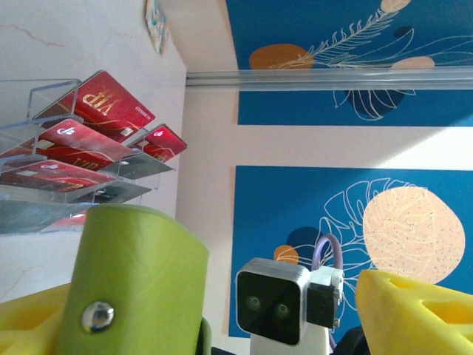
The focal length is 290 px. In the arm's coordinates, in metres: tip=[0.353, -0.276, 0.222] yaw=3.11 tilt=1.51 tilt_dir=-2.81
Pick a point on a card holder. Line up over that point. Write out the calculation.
Card holder: at (134, 281)
Where the gripper would land: (194, 284)
Offset right in the picture ≈ -0.037 m
Offset up in the picture ≈ 0.018 m
Picture right, in the arm's axes = (cos(yaw), sin(yaw)) = (cos(3.11), sin(3.11)) = (-1.000, 0.032)
Picture up, in the arm's axes = (-sin(yaw), cos(yaw)) = (-0.032, -1.000)
Move = offset right × picture right + offset up × picture up = -0.037 × (-1.000, 0.032) + 0.018 × (-0.032, -1.000) = (0.036, -0.019) m
New position = tip + move = (0.353, -0.276) + (0.036, -0.019) = (0.389, -0.295) m
Distance to move = √(0.036² + (-0.019)²) = 0.041 m
Lined up before moving (within 0.02 m)? 0.041 ≥ 0.02, so no
